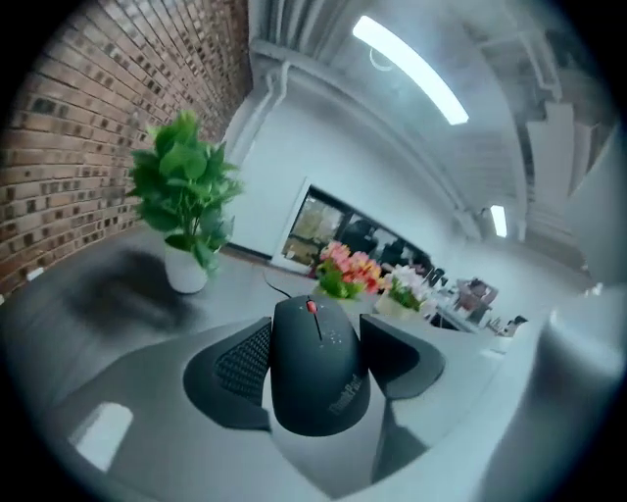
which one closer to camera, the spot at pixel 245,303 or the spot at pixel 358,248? spot at pixel 245,303
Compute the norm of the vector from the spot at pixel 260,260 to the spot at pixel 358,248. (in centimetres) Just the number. 145.1
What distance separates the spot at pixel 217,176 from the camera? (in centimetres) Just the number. 21.8
